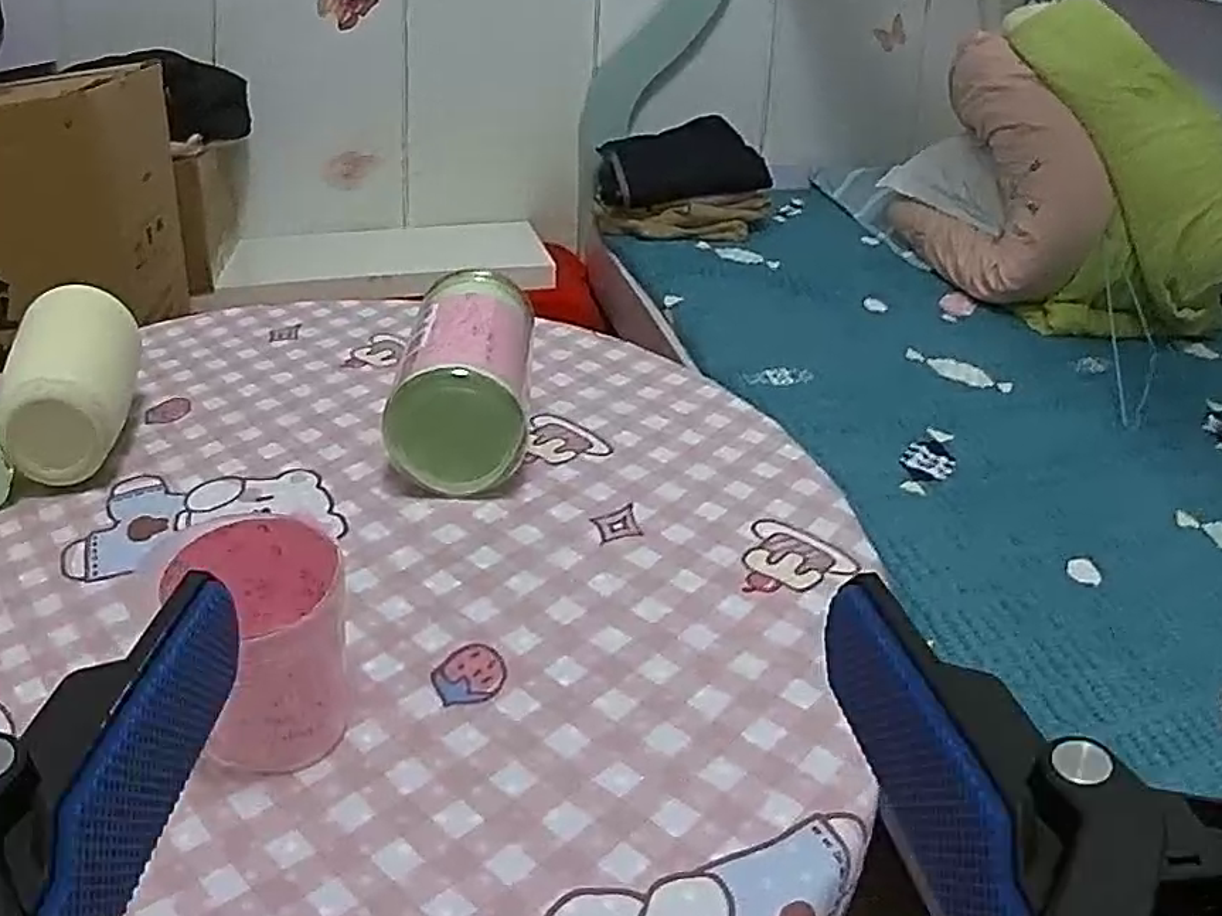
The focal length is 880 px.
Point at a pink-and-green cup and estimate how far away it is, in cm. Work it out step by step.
Location: (460, 402)
Opposite edges: (394, 377), (528, 390)
Size in the image = sqrt((528 - 394)^2 + (390 - 377)^2) = 135 px
Physical size ≈ 6.2 cm
Distance from the camera = focal length * physical size / size in the image = 880 * 6.2 / 135 = 40.4 cm
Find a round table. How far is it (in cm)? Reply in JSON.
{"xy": [528, 792], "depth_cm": 26.1}
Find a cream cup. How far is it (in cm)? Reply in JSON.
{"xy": [71, 388], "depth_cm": 39.3}
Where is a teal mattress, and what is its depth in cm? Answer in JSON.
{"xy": [1163, 511], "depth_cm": 82.2}
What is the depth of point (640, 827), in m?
0.246
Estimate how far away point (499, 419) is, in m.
0.402
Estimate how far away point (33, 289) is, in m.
1.084
